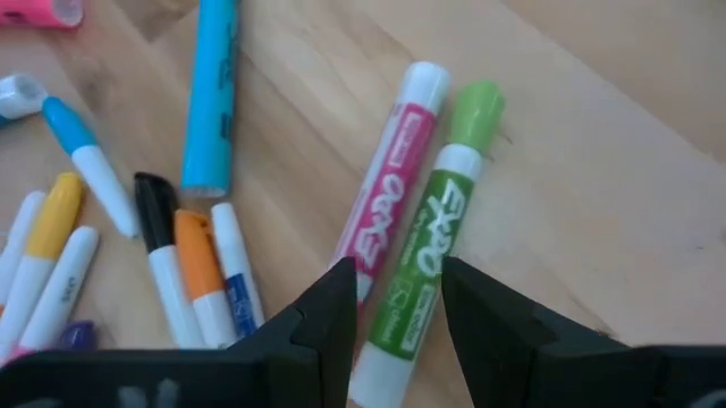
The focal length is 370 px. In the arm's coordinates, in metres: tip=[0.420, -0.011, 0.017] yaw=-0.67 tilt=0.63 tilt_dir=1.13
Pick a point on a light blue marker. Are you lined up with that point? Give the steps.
Light blue marker: at (212, 96)
Going straight down, the gripper lands at: (402, 271)
Offset right in the picture ≈ -0.078 m
Offset up in the picture ≈ 0.075 m
Picture right, in the arm's axes = (cos(yaw), sin(yaw)) = (cos(-0.67), sin(-0.67)) = (0.784, -0.621)
Picture up, in the arm's axes = (-sin(yaw), cos(yaw)) = (0.621, 0.784)
Move = offset right × picture right + offset up × picture up = -0.078 × (0.784, -0.621) + 0.075 × (0.621, 0.784) = (-0.015, 0.107) m
New position = tip + move = (0.420, -0.011) + (-0.015, 0.107) = (0.405, 0.096) m
Length of the move = √((-0.015)² + 0.107²) = 0.108 m
Lined up (within 0.02 m)? 0.108 ≥ 0.02, so no
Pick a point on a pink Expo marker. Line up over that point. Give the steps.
Pink Expo marker: at (389, 186)
Going straight down, the gripper lands at: (402, 271)
Offset right in the picture ≈ -0.004 m
Offset up in the picture ≈ 0.030 m
Picture right, in the arm's axes = (cos(yaw), sin(yaw)) = (cos(-0.67), sin(-0.67)) = (0.784, -0.621)
Picture up, in the arm's axes = (-sin(yaw), cos(yaw)) = (0.621, 0.784)
Move = offset right × picture right + offset up × picture up = -0.004 × (0.784, -0.621) + 0.030 × (0.621, 0.784) = (0.015, 0.026) m
New position = tip + move = (0.420, -0.011) + (0.015, 0.026) = (0.435, 0.015) m
Length of the move = √(0.015² + 0.026²) = 0.030 m
Lined up before moving (within 0.02 m)? 0.030 ≥ 0.02, so no
